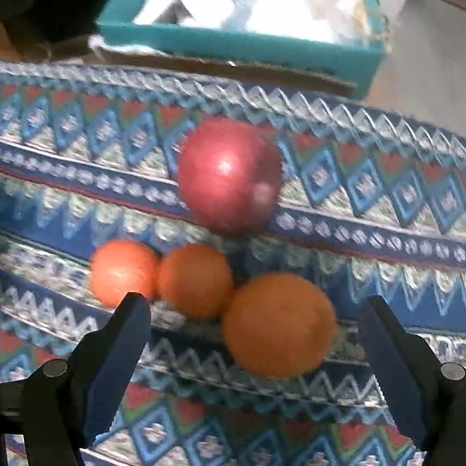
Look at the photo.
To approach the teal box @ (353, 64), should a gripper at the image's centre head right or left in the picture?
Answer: Right
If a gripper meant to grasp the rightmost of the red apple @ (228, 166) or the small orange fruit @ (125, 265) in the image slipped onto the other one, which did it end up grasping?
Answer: The small orange fruit
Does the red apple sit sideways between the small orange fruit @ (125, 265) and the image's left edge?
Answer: No
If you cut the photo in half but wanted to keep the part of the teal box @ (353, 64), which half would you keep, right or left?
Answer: Right
